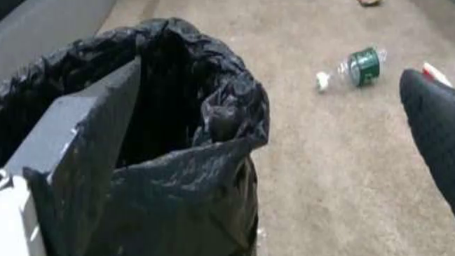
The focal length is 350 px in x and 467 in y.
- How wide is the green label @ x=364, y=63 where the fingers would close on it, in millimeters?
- 70 millimeters
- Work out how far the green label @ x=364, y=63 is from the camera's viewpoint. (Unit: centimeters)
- 82.9 centimeters
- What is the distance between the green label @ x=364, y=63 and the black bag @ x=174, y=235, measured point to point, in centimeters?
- 66.7 centimeters
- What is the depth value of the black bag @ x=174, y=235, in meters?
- 0.272 meters
